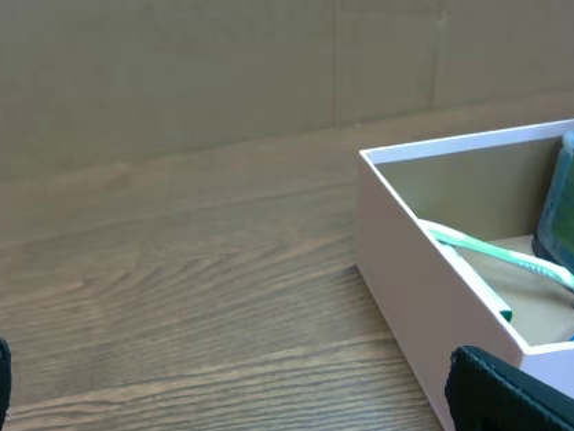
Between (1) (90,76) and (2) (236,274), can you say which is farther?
(1) (90,76)

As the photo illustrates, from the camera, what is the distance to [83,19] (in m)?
0.489

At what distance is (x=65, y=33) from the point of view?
490 mm

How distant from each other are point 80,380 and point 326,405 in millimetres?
163

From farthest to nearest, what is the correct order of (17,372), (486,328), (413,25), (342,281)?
(413,25), (342,281), (17,372), (486,328)

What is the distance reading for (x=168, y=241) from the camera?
424 millimetres

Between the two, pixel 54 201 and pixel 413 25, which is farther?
pixel 413 25

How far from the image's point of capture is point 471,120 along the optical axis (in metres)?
0.628

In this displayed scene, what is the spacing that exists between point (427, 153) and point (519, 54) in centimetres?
42.6

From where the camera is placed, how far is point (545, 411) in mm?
73

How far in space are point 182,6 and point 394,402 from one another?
46.6cm

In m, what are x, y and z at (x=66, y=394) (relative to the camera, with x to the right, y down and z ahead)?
(-0.145, 0.118, 0.280)

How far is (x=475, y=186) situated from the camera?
36.3 centimetres

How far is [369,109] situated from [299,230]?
289 mm

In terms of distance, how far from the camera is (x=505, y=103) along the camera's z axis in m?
0.672

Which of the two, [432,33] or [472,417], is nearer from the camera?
[472,417]

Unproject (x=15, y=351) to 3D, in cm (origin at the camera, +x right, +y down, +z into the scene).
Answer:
(-20.1, 10.2, 31.1)

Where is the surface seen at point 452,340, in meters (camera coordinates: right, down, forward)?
(0.080, 0.061, 0.230)

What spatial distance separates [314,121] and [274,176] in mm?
149

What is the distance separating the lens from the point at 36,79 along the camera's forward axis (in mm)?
508

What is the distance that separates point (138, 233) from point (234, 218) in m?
0.099

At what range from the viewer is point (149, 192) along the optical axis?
0.511 m

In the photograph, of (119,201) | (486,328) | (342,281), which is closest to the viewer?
(486,328)
